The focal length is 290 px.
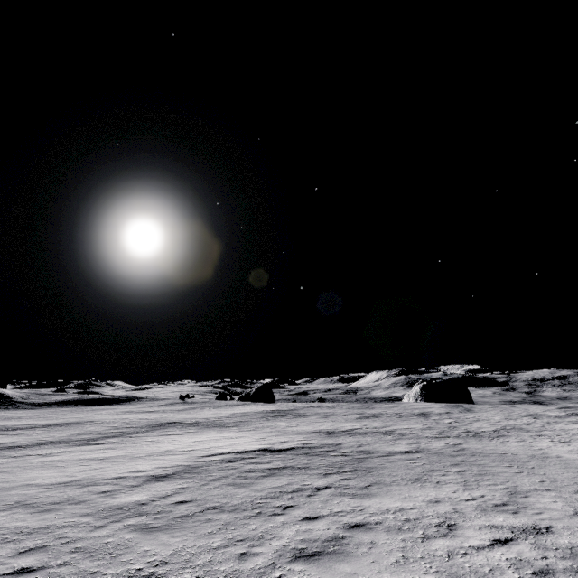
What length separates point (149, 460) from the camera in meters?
15.6

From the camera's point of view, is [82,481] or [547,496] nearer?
[547,496]

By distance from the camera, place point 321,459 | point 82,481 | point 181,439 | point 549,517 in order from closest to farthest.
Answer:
point 549,517 → point 82,481 → point 321,459 → point 181,439

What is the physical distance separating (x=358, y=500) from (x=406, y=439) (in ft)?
45.0

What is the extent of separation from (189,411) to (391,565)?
53236 mm

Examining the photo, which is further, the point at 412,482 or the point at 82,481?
the point at 82,481

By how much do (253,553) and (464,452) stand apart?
568 inches

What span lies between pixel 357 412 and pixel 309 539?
4128cm

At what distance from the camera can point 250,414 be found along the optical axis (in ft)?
147

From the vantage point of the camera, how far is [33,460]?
1712 centimetres

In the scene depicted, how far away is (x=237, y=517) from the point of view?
297 inches

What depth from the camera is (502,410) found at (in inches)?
1531

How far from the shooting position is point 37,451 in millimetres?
20375

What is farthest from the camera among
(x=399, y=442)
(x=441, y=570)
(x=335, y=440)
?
(x=335, y=440)

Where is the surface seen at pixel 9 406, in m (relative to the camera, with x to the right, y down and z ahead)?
(-61.72, 26.02, 63.81)

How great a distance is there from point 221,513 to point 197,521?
74cm

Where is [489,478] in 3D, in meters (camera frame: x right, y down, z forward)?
(7.47, 7.04, 10.75)

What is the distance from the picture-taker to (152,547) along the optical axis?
605cm

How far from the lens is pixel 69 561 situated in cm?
558

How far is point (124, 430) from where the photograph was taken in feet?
98.8

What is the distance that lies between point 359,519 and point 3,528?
8.90 m

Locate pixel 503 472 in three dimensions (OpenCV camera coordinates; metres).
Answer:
(8.52, 7.30, 11.48)

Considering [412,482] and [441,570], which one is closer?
[441,570]
